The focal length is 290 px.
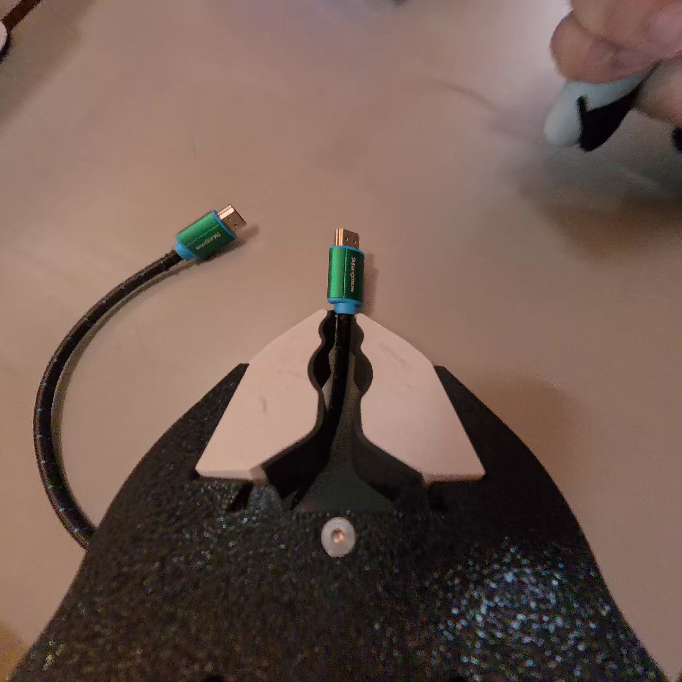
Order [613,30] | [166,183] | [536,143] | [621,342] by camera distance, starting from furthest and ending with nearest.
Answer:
[166,183], [536,143], [621,342], [613,30]

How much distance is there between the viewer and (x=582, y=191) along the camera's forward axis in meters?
0.157

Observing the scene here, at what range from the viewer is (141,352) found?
168mm

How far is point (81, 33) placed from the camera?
0.233 metres

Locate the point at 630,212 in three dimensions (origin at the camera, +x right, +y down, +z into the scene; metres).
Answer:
(0.154, -0.068, 0.152)

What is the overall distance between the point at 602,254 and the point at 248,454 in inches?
7.56

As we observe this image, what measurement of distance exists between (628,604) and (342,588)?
0.517ft

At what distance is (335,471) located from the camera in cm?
14.3

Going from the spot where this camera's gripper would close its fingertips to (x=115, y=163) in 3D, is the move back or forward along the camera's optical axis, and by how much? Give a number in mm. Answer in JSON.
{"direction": "forward", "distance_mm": 58}

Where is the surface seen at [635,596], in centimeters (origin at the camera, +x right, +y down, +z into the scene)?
(12.2, 10.6, 11.9)

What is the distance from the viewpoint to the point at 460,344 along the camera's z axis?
5.85 inches

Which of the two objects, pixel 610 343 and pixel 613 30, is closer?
pixel 613 30

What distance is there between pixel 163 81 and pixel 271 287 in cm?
19.0

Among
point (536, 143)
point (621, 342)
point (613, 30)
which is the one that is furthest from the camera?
point (536, 143)

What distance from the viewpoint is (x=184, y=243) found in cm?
16.2

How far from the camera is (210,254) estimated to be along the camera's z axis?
0.580ft

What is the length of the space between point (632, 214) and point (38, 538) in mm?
358

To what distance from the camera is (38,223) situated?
197mm

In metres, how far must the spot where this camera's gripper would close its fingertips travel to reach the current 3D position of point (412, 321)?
0.040

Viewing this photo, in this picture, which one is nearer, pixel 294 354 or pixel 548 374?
pixel 294 354

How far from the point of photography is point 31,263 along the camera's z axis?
0.191 meters

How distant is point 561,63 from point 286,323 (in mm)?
163

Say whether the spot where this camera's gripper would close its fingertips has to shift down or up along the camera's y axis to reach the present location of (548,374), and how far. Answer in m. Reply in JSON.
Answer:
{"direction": "down", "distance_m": 0.027}

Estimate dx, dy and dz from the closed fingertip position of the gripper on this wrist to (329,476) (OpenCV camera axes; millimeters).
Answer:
(-6, 78, -1)

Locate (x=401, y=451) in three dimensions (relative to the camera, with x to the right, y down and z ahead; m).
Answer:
(0.014, 0.026, 0.067)

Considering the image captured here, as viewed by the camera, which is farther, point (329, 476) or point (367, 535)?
point (329, 476)

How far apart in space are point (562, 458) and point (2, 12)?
1.770 feet
